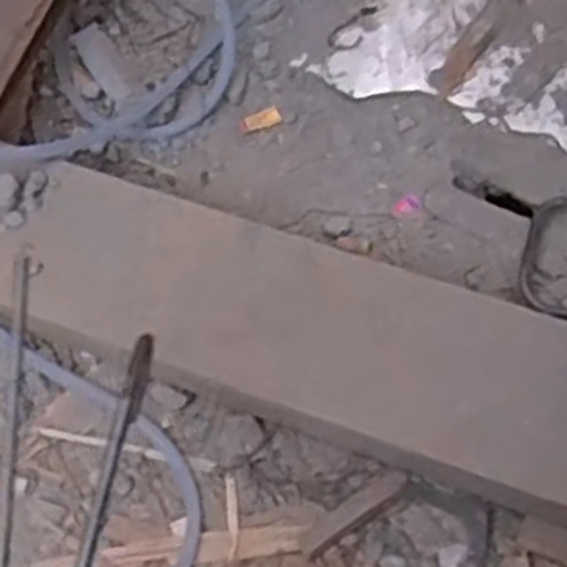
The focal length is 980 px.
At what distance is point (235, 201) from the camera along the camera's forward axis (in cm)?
77.2

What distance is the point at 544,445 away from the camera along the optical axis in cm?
61.9

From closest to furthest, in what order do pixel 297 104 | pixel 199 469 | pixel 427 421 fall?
pixel 427 421 < pixel 199 469 < pixel 297 104

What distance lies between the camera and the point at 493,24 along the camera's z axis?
78.5 cm

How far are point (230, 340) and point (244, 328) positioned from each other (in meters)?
0.012

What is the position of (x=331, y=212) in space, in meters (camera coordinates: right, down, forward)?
(0.037, -0.056, 0.752)

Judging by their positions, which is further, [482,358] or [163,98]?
[163,98]

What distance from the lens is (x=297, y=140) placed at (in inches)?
30.75

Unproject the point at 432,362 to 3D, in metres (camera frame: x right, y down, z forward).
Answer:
(0.096, 0.050, 0.636)

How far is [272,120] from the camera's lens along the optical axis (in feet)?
2.581

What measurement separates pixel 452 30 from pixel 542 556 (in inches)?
16.14

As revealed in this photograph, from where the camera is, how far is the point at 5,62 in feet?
2.337

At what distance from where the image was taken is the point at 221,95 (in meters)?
0.792

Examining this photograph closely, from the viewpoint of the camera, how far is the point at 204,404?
70.3cm

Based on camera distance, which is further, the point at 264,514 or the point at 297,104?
the point at 297,104

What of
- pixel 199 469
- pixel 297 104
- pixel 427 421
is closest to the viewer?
pixel 427 421

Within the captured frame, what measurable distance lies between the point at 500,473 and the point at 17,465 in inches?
13.12

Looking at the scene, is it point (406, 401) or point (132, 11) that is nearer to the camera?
point (406, 401)

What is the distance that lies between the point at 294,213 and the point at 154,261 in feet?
0.419

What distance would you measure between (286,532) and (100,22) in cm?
45.1

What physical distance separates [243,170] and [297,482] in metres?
0.246

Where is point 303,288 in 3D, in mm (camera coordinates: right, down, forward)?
(14, 2, 661)

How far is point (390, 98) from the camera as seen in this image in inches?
30.60
